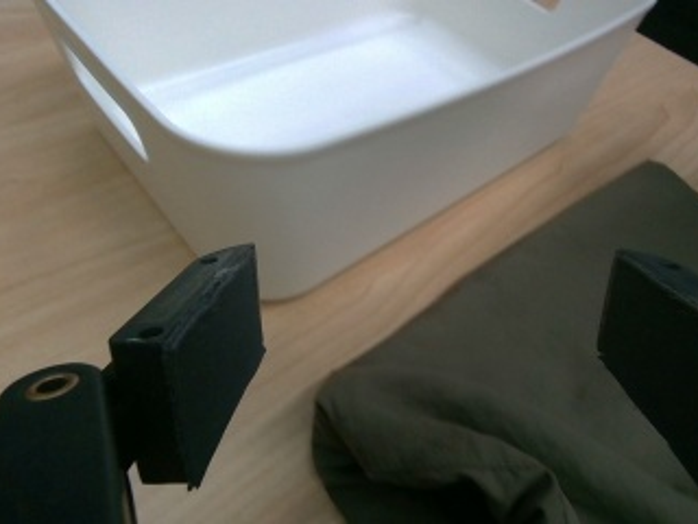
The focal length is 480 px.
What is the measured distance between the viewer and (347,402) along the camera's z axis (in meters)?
0.15

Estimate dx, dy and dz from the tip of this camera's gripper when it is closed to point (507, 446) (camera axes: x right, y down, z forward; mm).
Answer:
(29, 49, 29)

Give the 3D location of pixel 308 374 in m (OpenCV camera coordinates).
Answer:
(-0.016, 0.046, 0.198)

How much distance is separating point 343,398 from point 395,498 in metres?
0.04

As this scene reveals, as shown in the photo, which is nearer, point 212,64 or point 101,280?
point 101,280

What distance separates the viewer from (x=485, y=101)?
0.585ft

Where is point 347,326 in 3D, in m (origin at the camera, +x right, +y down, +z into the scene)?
(0.000, 0.029, 0.213)

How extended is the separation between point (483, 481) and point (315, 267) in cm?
10.3

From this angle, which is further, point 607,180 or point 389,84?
point 389,84

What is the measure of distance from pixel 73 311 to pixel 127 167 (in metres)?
0.09

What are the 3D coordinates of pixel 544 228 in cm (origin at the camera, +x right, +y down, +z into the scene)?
(9.8, -1.7, 23.0)

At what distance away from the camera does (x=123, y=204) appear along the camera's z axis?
24.8cm

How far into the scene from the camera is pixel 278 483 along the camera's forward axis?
173mm

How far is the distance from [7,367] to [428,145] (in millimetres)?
184

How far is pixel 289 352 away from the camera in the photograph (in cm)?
20.4

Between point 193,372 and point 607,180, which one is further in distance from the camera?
point 607,180

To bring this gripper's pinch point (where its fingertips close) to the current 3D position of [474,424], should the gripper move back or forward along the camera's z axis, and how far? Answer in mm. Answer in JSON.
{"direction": "forward", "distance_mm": 40}

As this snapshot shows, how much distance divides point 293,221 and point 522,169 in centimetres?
17.9

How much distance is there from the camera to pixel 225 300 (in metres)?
0.08

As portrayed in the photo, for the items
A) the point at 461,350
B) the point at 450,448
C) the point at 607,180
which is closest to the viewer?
the point at 450,448

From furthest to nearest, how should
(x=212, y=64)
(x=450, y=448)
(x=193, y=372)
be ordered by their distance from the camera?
(x=212, y=64) → (x=450, y=448) → (x=193, y=372)

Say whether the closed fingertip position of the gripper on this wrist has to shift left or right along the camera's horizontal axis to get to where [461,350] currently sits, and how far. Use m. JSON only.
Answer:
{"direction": "right", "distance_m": 0.028}

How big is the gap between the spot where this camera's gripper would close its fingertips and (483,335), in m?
0.10

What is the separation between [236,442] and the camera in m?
0.18

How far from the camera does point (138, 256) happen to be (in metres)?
0.23

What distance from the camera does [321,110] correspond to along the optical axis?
0.996 feet

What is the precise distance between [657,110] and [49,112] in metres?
0.41
